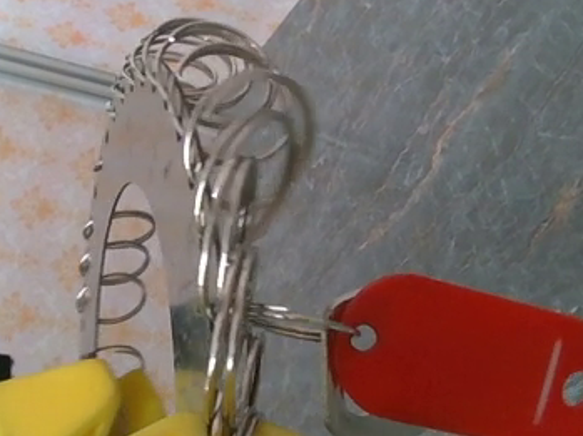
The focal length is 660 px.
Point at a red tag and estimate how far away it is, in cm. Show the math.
Position in the image: (465, 361)
Edge pixels: (453, 432), (487, 294)
Span in pixels = √((487 − 453)² + (432 − 294)²) = 142 px
Physical span ≈ 2.1 cm
Distance from the camera = focal length × physical span ÷ span in pixels = 660 × 2.1 ÷ 142 = 9.8 cm
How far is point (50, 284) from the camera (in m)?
0.816
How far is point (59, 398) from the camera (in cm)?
17.6
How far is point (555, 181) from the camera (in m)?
0.326
